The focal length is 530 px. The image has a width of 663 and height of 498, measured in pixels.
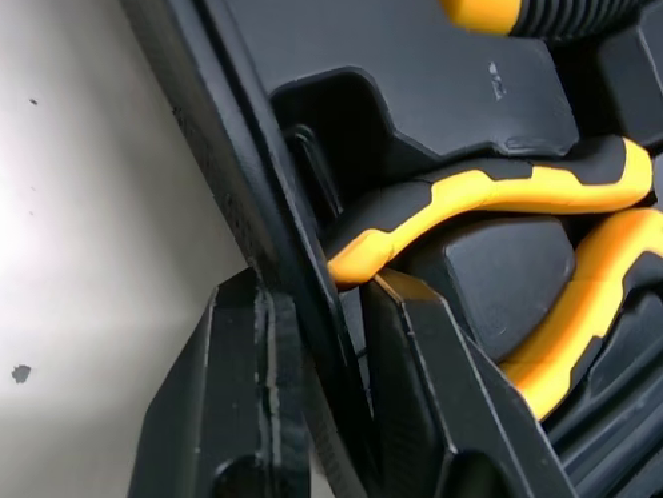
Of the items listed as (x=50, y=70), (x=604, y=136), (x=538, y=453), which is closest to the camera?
(x=538, y=453)

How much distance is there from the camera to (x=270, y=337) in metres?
0.069

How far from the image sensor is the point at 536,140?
117 mm

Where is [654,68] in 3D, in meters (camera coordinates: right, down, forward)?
(0.081, -0.046, 0.139)

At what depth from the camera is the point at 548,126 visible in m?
0.121

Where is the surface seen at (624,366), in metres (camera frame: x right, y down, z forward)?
(0.072, 0.029, 0.132)

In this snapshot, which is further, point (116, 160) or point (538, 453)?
point (116, 160)

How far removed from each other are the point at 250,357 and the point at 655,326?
0.393ft

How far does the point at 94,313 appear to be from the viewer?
98 mm

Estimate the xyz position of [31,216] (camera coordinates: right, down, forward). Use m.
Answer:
(-0.056, -0.006, 0.094)

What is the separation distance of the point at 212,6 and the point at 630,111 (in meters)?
0.115

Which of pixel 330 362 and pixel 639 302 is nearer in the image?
pixel 330 362

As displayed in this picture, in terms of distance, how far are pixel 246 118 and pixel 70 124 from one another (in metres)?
0.046

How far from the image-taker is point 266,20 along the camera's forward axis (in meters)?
0.083

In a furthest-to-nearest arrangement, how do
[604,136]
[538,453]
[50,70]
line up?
[604,136] > [50,70] > [538,453]

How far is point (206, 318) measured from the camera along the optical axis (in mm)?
71

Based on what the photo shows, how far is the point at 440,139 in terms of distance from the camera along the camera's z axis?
9.9cm

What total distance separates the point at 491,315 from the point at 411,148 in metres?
0.037

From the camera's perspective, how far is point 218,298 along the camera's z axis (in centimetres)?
7.5

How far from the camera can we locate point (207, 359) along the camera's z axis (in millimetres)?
65

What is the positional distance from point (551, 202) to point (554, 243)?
0.033 ft

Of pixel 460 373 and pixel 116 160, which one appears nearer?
pixel 460 373

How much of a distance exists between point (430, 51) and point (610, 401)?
92mm
